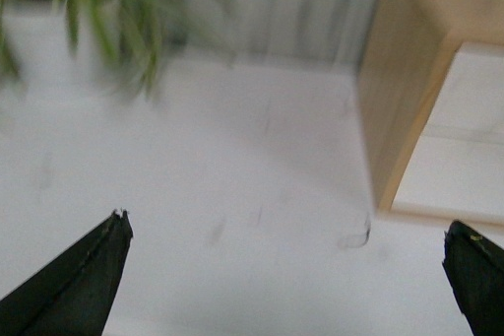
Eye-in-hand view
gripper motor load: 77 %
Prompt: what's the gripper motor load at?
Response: 77 %

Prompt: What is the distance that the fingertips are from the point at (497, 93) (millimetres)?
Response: 301

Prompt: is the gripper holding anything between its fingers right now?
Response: no, there's nothing between its fingers.

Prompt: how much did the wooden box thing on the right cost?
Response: can't tell from a photo

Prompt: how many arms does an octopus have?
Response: an octopus has eight arms.

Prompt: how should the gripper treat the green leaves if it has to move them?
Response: gently, without squeezing or pulling

